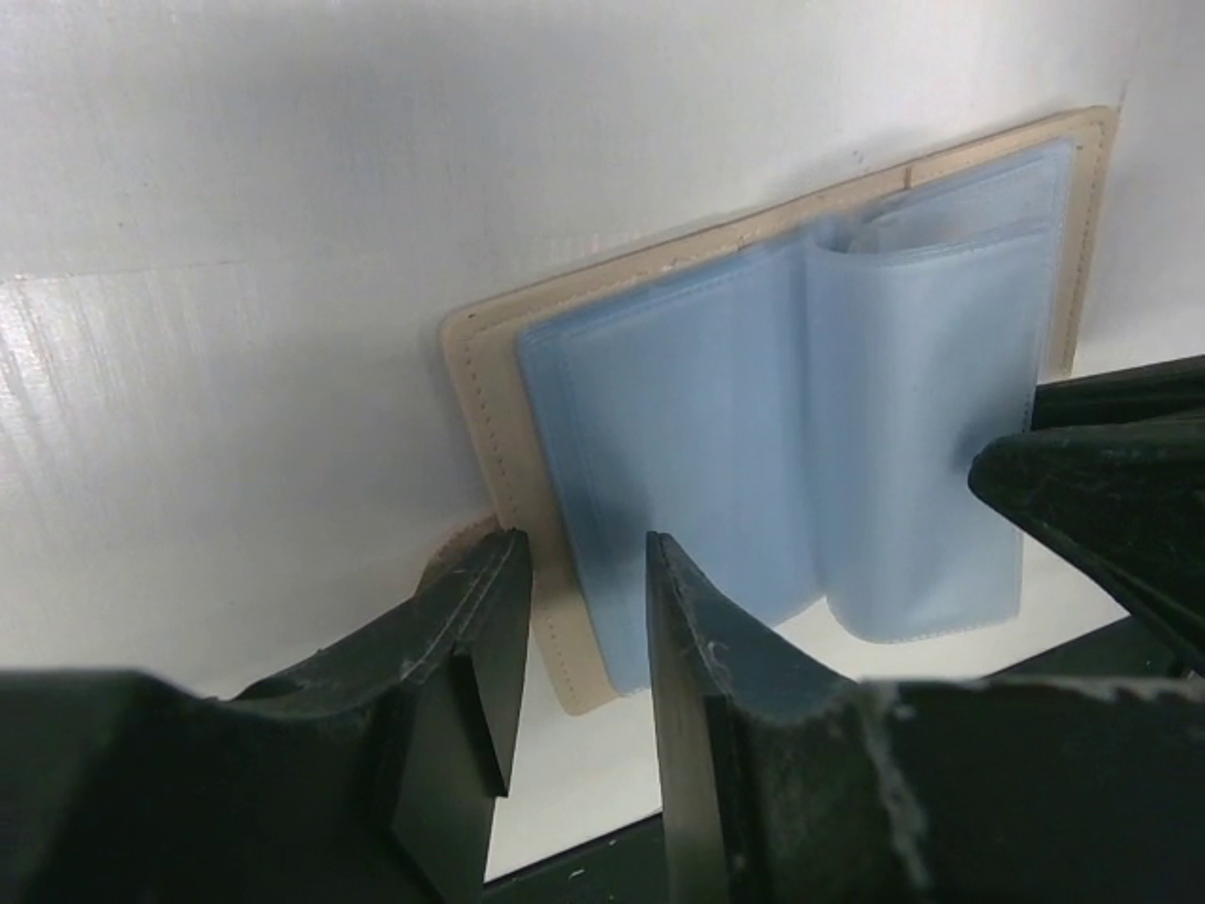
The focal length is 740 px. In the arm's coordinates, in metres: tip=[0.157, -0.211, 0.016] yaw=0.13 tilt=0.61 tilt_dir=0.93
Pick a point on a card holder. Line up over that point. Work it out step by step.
Card holder: at (784, 403)
Spot straight below the gripper: (581, 531)
Error right in the image ≈ 0.046 m
Error up in the image ≈ 0.021 m
Image right, in the arm's axes = (cos(yaw), sin(yaw)) = (cos(0.13), sin(0.13)) = (0.992, 0.130)
Image up, in the arm's axes = (-sin(yaw), cos(yaw)) = (-0.130, 0.992)
Move = error right · image right + error up · image up = 0.046 · (0.992, 0.130) + 0.021 · (-0.130, 0.992) = (0.043, 0.027) m
Target = tip + move = (0.157, -0.211) + (0.043, 0.027) = (0.200, -0.184) m
Distance to move = √(0.043² + 0.027²) = 0.051 m
Lined up before the move (within 0.02 m)? 0.051 ≥ 0.02, so no
